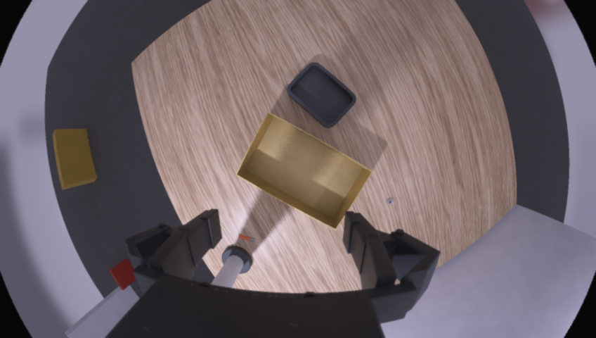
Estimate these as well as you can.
Question: How far to the side of the end effector does the bin at pixel x=303, y=171 lie?
Answer: 18 mm right

Question: How far to the side of the end effector does the battery lie?
Answer: 134 mm left

Question: How far to the side of the end effector does the tray at pixel x=321, y=94 lie?
Answer: 61 mm right

Question: How far to the side of the end effector does point x=389, y=135 lie?
Answer: 231 mm right

Question: How far to the side of the end effector does point x=199, y=189 lie?
Answer: 266 mm left

Question: How far to the side of the end effector does point x=202, y=157 lie?
Answer: 249 mm left

